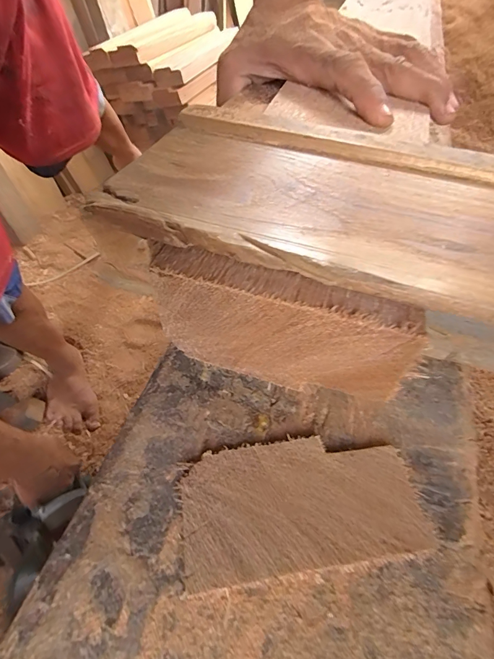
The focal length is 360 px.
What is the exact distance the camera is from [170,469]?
175 millimetres

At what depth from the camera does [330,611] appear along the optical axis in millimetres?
144

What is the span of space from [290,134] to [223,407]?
147mm

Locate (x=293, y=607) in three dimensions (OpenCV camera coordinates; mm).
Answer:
(18, 111, 144)

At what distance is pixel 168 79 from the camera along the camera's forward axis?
1.15 meters

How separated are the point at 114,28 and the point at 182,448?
162.4 centimetres

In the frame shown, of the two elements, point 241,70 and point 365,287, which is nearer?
point 365,287

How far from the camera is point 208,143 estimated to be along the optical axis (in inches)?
7.69

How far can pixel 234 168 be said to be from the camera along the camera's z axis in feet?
0.64

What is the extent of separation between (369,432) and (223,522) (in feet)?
0.28

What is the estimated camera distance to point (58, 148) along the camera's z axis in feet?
2.09

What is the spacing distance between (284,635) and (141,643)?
0.05 metres

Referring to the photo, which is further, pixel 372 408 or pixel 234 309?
pixel 372 408

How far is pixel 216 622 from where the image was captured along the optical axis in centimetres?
14.1

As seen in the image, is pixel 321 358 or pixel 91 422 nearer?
pixel 321 358

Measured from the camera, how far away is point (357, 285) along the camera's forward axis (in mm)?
121

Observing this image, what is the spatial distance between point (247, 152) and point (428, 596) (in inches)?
8.72

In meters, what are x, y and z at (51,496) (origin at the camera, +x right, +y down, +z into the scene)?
(-0.282, 0.241, 0.522)

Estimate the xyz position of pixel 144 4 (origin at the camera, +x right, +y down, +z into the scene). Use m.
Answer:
(-0.394, -1.250, 1.391)

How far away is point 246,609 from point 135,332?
2.902 feet

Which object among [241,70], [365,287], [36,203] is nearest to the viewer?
[365,287]

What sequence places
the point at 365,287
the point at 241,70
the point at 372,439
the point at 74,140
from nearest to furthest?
1. the point at 365,287
2. the point at 372,439
3. the point at 241,70
4. the point at 74,140

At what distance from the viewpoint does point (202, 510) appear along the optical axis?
159mm
